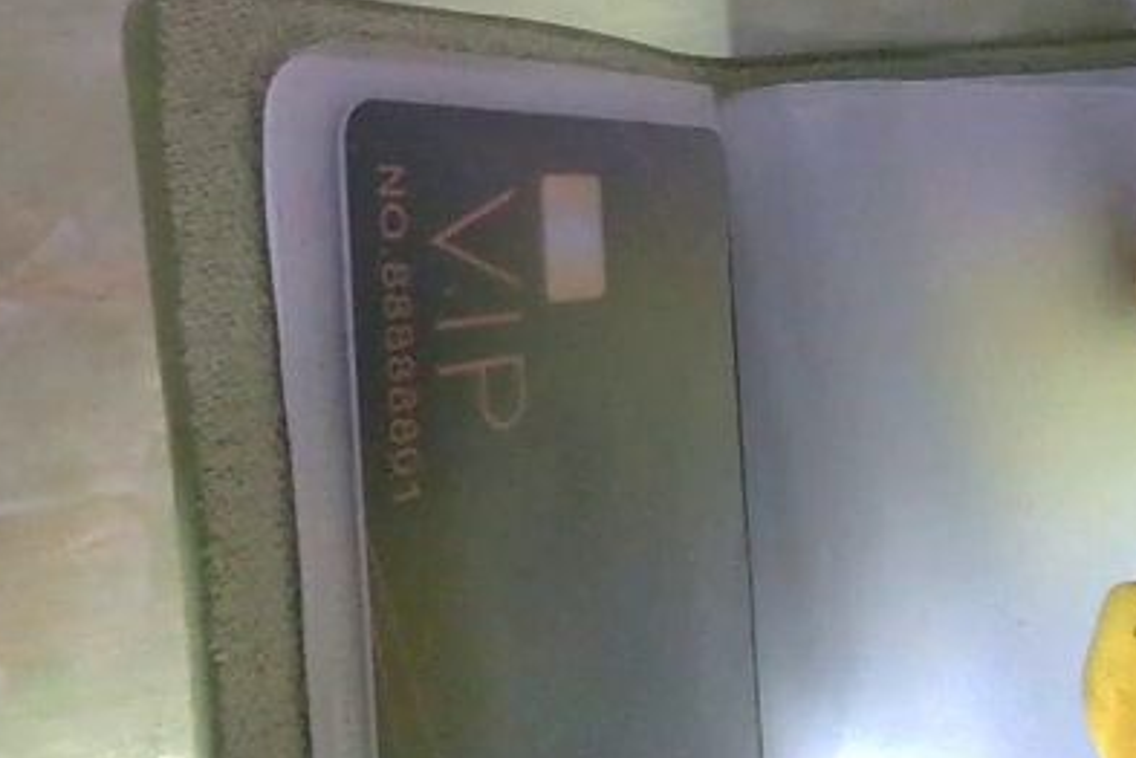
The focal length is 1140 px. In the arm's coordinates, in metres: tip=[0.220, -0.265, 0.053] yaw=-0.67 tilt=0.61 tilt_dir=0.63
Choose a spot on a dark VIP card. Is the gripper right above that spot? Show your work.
Dark VIP card: at (553, 504)
Spot straight below the gripper: (521, 568)
Error right in the picture ≈ 0.003 m
Error up in the picture ≈ 0.006 m
Picture right, in the arm's axes = (cos(yaw), sin(yaw)) = (cos(-0.67), sin(-0.67)) = (0.784, -0.621)
Picture up, in the arm's axes = (-sin(yaw), cos(yaw)) = (0.621, 0.784)
Move = error right × picture right + error up × picture up = 0.003 × (0.784, -0.621) + 0.006 × (0.621, 0.784) = (0.006, 0.003) m
Target = tip + move = (0.220, -0.265) + (0.006, 0.003) = (0.226, -0.262) m
Length of the move = √(0.006² + 0.003²) = 0.007 m
Lined up (within 0.02 m)? 0.007 < 0.02, so yes
